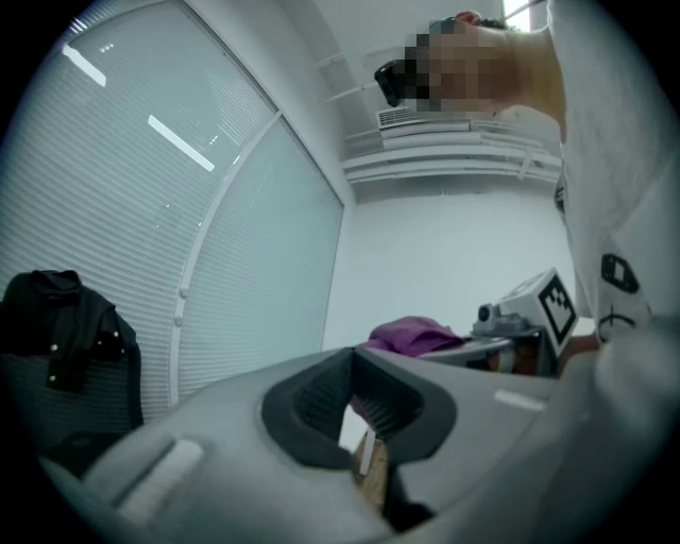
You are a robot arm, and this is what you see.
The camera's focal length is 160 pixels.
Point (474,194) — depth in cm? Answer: Approximately 142.5 cm.
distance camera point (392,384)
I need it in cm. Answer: Approximately 6.7 cm.
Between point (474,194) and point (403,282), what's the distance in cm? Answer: Approximately 134.3 cm.
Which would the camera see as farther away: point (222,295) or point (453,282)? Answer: Point (453,282).
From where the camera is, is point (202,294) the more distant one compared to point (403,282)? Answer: No.
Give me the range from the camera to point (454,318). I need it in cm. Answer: Approximately 111.6 cm.
